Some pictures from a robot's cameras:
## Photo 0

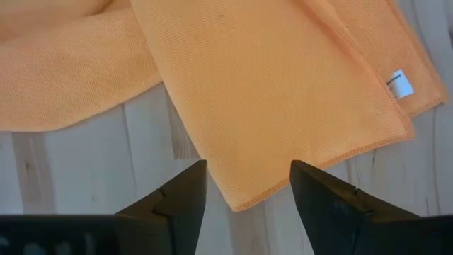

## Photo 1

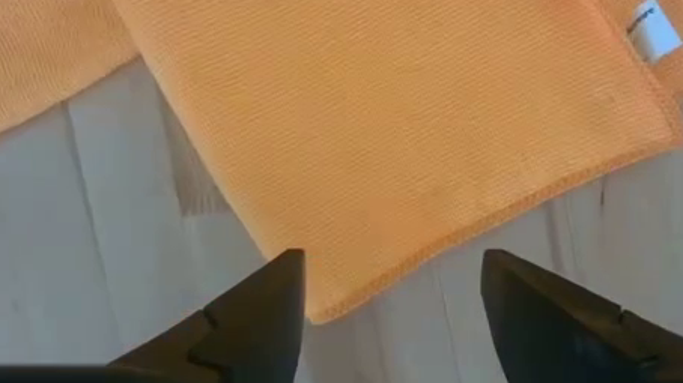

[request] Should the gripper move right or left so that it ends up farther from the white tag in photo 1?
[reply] left
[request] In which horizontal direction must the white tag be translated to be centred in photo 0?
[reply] left
